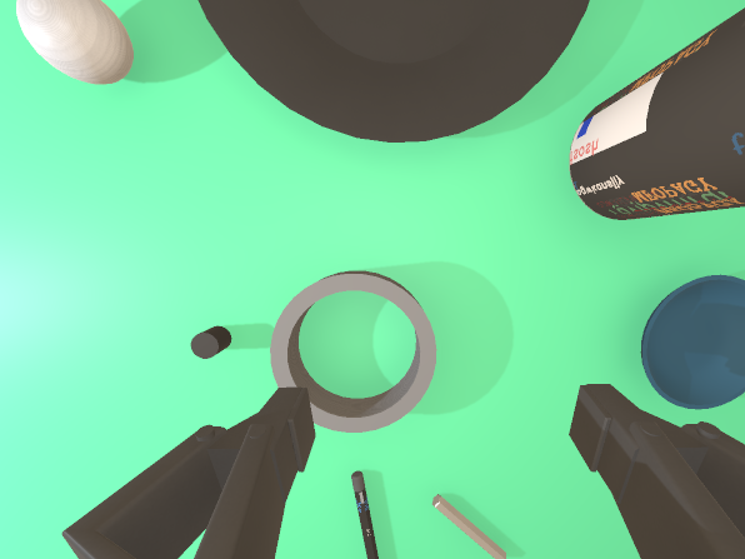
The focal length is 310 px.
<question>Tool tip moves 5.1 cm along its heading. Still short of the cap at 210,342 afterwards?</question>
<answer>yes</answer>
<question>is it lined up with the cap at 210,342 within 5 cm or not</question>
<answer>no</answer>
<question>How far forward of the tool tip is the pencil at 368,530, along the tool axis? Tell me briefly.</question>
<answer>4.8 cm or so.</answer>
<question>offset fingertips→the ball at 76,34, gripper frame, all three axes
Tell me briefly.</question>
<answer>Looks like 16.2 cm left, 13.6 cm up and 8.3 cm forward.</answer>
<question>need the TCP aimed at the can at 701,124, camera frame up or down? Tell me briefly.</question>
<answer>I'd say up.</answer>
